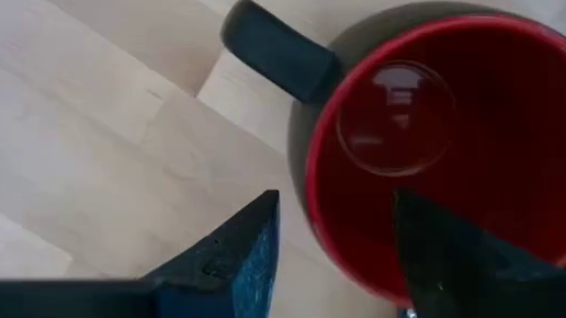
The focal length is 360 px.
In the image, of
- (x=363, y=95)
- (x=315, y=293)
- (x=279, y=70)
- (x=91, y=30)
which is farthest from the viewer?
(x=315, y=293)

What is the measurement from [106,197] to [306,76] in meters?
0.186

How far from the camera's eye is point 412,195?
3.82 inches

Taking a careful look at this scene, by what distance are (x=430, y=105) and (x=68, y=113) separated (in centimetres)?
20.9

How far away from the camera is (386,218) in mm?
155

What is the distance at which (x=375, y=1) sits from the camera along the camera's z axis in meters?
0.184

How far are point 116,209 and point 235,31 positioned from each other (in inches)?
7.04

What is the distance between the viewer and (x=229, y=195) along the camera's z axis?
226 millimetres

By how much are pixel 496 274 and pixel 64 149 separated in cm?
24.5

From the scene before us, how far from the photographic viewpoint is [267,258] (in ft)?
0.275

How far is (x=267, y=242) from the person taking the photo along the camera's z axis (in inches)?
3.24

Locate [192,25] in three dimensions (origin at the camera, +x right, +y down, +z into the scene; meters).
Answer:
(-0.050, -0.074, 0.200)

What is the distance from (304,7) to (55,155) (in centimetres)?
17.8

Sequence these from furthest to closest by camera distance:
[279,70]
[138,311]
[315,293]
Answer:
[315,293]
[279,70]
[138,311]

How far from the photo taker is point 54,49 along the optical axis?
214mm

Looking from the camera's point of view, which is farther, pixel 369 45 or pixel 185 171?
pixel 185 171

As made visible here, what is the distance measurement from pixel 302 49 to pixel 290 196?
0.431ft

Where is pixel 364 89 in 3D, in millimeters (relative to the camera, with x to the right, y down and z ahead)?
(40, -34, 176)

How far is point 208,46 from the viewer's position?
0.664 ft

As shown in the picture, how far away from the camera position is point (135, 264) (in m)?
0.249

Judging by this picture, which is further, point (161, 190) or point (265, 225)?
point (161, 190)

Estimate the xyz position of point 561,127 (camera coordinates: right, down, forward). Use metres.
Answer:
(0.090, -0.010, 0.111)

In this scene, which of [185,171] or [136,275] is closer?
[185,171]
